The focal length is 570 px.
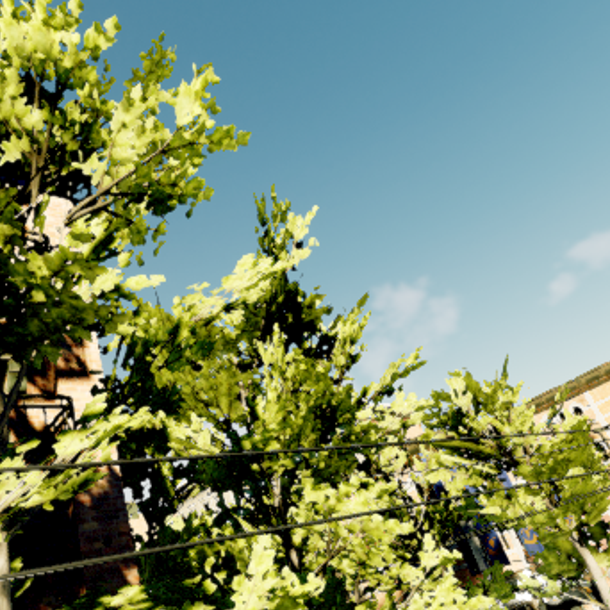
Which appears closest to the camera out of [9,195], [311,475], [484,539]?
[9,195]

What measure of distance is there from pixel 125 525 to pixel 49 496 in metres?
5.47

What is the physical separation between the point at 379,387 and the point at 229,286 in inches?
208

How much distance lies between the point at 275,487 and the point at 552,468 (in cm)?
1167

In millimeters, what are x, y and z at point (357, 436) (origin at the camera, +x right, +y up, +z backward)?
(881, -2393, -10526)

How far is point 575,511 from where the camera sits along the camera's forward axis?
18002mm

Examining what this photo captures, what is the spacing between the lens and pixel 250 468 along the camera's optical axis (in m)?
8.45

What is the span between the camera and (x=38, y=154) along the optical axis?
170 inches

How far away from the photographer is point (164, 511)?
14192 mm

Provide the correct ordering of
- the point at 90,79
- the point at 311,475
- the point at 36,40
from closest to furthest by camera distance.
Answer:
the point at 36,40 < the point at 90,79 < the point at 311,475

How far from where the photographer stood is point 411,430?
38.5m

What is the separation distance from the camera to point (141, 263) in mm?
4452

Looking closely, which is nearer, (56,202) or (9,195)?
(9,195)

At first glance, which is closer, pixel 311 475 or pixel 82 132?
pixel 82 132

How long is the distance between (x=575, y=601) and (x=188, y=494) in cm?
1754

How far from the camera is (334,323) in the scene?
40.0 feet

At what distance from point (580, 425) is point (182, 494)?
95.6 ft

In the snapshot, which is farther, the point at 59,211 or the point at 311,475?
the point at 59,211

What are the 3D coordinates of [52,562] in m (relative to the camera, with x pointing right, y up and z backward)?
(-3.62, -3.69, -7.63)

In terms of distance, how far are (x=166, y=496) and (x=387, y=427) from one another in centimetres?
608

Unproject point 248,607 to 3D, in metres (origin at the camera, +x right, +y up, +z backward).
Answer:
(-0.47, -2.41, -4.46)

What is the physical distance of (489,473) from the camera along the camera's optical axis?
1986 centimetres

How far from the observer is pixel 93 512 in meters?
8.18
